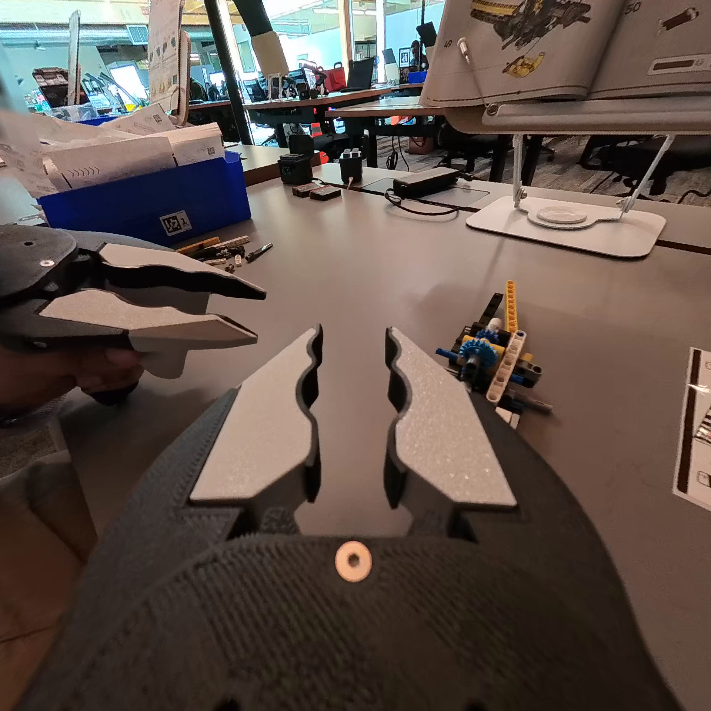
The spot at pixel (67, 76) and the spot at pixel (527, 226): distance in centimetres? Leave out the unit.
291.7

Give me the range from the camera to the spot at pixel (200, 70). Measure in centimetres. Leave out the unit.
439.8

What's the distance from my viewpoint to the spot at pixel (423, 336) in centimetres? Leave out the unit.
27.7

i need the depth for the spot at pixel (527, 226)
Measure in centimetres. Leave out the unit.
42.8

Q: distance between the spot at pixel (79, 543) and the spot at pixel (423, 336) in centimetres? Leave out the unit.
30.0

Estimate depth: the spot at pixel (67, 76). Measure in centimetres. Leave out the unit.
184.8

